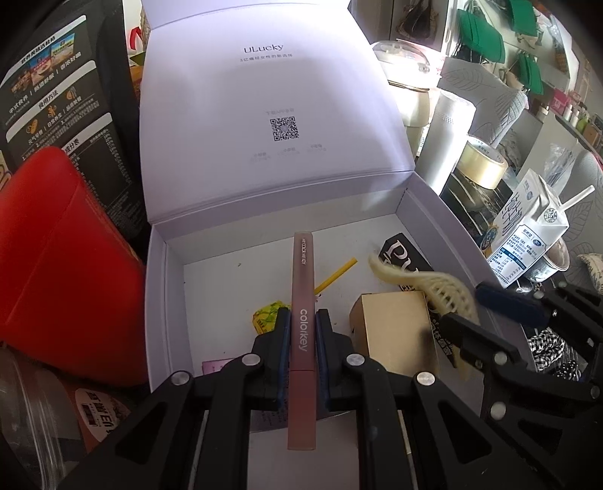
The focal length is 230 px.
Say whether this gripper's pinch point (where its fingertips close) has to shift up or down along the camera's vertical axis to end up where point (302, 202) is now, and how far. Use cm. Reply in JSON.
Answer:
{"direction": "up", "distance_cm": 7.5}

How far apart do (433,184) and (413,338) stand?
0.19 metres

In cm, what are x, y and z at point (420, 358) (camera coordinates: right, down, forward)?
(6.8, 5.9, 11.0)

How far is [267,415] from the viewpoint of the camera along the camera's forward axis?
111mm

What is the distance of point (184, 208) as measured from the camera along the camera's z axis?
0.476 feet

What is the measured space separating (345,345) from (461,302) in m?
0.09

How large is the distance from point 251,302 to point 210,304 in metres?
0.03

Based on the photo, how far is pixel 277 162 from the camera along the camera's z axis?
0.507ft

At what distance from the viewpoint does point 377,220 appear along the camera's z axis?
216 mm

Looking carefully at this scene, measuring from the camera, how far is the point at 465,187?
27.1 cm

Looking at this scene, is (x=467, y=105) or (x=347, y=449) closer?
(x=347, y=449)

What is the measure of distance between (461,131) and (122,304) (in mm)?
301

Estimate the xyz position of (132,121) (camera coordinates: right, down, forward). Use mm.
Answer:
(-133, -106, 124)

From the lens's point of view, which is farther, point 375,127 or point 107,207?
point 375,127

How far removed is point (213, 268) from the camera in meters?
0.18

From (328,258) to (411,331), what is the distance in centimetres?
9.3

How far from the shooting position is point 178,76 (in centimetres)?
12.8

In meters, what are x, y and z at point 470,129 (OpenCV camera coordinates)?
(0.404, -0.298, 0.377)

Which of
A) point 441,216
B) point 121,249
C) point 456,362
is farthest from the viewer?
point 441,216

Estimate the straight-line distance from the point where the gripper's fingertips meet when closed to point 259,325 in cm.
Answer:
2.7

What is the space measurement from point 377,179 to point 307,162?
0.06m

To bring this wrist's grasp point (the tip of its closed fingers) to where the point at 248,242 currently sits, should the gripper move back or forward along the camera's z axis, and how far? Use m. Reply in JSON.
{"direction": "forward", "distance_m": 0.058}

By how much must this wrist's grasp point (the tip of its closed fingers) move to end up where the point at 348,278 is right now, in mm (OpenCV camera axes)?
(39, -16, 50)

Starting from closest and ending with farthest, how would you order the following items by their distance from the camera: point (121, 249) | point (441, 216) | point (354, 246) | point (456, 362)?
point (121, 249) → point (456, 362) → point (441, 216) → point (354, 246)

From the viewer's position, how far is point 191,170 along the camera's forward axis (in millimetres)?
142

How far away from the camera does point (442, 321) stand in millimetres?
115

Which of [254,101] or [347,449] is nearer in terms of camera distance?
[347,449]
